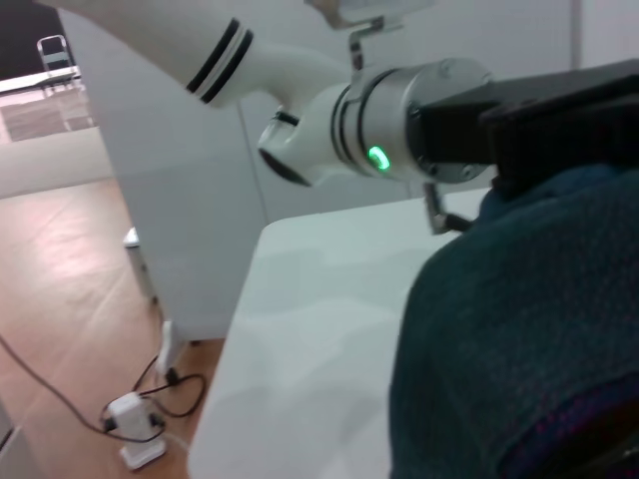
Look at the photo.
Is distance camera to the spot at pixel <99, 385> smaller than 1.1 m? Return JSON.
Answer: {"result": false}
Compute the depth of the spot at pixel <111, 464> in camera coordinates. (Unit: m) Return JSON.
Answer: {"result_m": 1.68}
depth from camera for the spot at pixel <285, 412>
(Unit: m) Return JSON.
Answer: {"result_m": 0.42}
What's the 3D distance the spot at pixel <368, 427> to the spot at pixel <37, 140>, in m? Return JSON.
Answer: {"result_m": 5.61}
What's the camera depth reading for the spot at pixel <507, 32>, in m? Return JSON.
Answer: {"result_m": 1.25}
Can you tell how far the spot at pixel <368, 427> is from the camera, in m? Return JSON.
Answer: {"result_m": 0.39}
